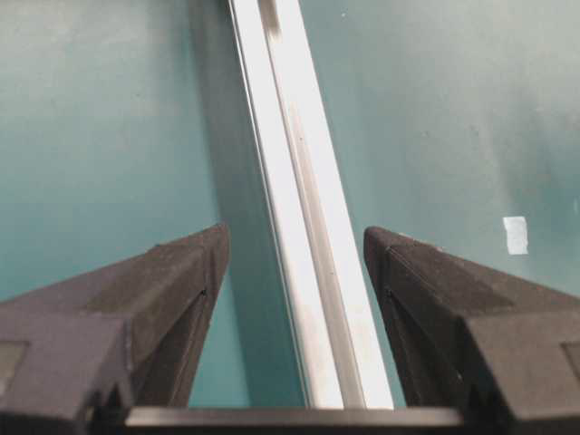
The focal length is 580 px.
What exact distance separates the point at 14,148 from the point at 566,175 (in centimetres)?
25.7

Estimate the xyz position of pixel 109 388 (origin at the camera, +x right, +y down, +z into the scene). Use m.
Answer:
(-0.025, 0.025, 0.083)

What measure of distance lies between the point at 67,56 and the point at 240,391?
0.178 m

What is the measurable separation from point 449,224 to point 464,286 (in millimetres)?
160

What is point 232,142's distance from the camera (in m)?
0.267

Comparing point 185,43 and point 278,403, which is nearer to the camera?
point 278,403

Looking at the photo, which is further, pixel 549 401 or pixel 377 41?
pixel 377 41

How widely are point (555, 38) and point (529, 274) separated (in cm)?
13.2

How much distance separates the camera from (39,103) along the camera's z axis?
26.9cm

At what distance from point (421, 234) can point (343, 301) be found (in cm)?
6.7

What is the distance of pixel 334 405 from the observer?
7.83 inches

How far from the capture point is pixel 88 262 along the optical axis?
0.799ft

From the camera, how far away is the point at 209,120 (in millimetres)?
271

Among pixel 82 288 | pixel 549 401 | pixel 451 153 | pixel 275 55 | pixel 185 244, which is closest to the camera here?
pixel 549 401

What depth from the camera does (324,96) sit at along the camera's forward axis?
280 mm

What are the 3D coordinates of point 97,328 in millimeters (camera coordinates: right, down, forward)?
(-27, 17, 85)

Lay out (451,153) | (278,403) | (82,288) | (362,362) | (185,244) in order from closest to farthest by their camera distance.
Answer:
1. (82,288)
2. (185,244)
3. (362,362)
4. (278,403)
5. (451,153)

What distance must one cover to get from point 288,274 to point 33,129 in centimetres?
14.0

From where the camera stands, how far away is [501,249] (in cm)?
25.8

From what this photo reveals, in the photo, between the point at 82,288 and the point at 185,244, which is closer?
the point at 82,288

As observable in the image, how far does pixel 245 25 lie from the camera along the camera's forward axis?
0.260m

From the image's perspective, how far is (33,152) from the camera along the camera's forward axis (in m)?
0.260

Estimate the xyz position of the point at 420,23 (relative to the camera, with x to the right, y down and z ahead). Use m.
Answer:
(0.073, -0.099, 0.299)
